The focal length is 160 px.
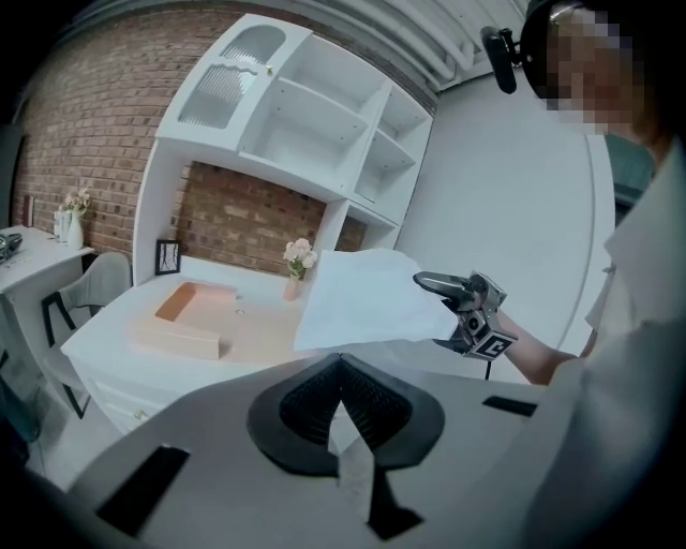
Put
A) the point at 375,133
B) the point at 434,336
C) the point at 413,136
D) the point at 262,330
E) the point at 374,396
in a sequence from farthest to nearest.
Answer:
1. the point at 413,136
2. the point at 375,133
3. the point at 262,330
4. the point at 434,336
5. the point at 374,396

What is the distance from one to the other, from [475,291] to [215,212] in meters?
0.981

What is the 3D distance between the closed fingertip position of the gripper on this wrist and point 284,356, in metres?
0.391

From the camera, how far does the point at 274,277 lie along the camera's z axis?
2.582ft

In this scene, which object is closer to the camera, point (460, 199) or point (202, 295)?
point (202, 295)

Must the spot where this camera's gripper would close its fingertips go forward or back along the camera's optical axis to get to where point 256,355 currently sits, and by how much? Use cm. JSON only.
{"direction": "forward", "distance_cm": 26.8}

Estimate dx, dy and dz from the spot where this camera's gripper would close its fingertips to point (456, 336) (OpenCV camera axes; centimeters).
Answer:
(17.1, 3.9, 10.4)

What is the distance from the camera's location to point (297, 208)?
796 mm

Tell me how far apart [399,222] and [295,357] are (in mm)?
695

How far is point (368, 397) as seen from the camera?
77 millimetres

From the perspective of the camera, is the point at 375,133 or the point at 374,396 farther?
the point at 375,133

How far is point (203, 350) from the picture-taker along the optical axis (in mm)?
283

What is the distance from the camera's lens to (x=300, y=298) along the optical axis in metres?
0.793

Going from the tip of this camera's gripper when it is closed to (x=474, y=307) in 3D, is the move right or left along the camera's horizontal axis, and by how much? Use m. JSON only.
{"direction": "right", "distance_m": 0.208}

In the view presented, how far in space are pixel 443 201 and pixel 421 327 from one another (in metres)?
0.961

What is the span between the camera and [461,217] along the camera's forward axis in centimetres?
72.4

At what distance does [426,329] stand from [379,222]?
0.623m

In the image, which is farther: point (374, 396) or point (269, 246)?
point (269, 246)

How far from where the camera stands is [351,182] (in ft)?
1.861

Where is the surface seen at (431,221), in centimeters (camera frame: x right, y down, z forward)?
(54.5, -33.6, 87.9)

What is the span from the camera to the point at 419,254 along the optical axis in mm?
917

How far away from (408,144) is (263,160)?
765 millimetres

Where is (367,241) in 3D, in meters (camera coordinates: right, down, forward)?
(0.146, -0.198, 0.892)

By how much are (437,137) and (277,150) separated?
1133 millimetres

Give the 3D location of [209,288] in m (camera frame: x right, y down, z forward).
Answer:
(-0.495, 0.046, 0.512)

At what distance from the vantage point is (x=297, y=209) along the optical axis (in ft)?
2.619

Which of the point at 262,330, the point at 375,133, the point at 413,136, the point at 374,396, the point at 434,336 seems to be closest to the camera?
the point at 374,396
